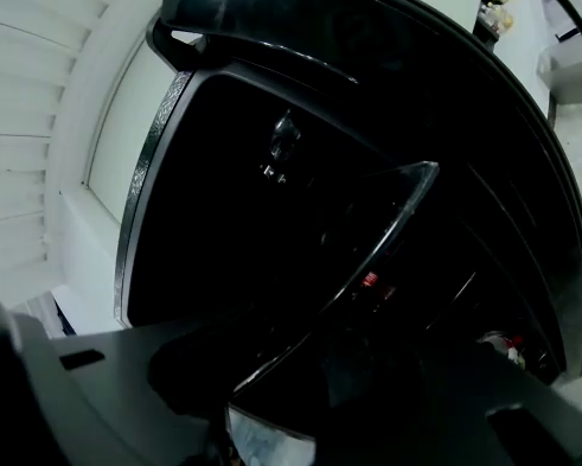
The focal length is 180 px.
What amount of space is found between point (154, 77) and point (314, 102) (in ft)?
4.520

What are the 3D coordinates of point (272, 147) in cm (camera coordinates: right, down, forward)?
(-1.7, -7.8, 15.2)

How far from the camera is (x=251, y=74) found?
0.094 meters

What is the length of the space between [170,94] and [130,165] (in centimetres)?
125.1

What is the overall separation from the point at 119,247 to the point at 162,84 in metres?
1.193

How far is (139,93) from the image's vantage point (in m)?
0.745

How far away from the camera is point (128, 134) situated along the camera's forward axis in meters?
0.826

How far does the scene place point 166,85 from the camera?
71.3 centimetres

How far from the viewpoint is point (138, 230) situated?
14.3cm

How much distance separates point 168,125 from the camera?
114mm

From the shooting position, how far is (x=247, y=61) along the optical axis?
0.296ft

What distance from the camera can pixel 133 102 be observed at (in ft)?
2.515

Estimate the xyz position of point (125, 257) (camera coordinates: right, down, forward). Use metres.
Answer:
(-0.185, 0.031, 0.157)

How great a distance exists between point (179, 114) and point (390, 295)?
477 mm

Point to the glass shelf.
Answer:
[268,444]
